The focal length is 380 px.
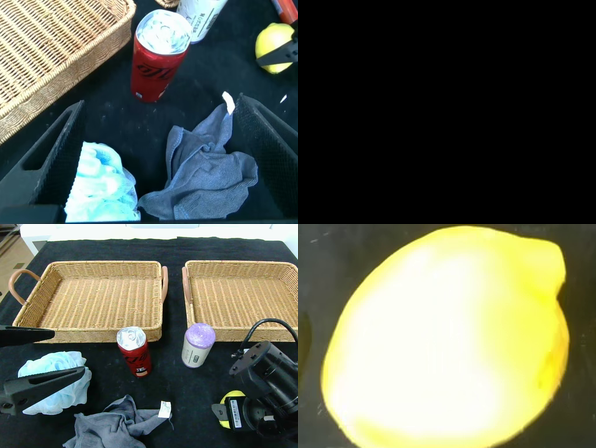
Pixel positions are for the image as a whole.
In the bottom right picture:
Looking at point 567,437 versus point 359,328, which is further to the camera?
point 567,437

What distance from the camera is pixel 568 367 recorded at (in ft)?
0.53

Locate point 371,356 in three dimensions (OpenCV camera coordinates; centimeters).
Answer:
(-2.0, 0.5, 9.8)

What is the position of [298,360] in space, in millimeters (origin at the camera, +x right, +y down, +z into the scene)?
(-45, 7, 110)

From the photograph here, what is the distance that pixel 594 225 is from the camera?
133 mm

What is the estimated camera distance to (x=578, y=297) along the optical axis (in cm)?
14.7

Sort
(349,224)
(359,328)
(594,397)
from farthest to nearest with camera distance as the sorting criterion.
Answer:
(594,397)
(349,224)
(359,328)

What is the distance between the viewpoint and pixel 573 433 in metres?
0.18

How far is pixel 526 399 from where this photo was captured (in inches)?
4.06

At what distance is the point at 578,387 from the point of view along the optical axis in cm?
16.5

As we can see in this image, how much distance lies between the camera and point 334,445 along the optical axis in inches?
6.84

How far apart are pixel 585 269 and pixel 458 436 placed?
0.258 ft

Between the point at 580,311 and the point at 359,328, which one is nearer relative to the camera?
the point at 359,328

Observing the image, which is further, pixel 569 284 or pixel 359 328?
pixel 569 284

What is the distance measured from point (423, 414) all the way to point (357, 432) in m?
0.02

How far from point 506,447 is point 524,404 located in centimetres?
8.3

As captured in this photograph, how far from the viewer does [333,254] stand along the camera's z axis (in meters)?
0.13

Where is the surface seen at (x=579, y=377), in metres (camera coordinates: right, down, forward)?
(0.055, 0.018, 0.163)

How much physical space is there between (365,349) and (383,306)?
1.2 cm

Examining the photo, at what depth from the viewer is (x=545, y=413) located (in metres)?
0.17

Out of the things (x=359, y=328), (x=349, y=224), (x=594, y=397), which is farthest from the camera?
(x=594, y=397)

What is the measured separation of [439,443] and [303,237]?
0.277 ft

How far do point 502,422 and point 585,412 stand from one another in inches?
3.22
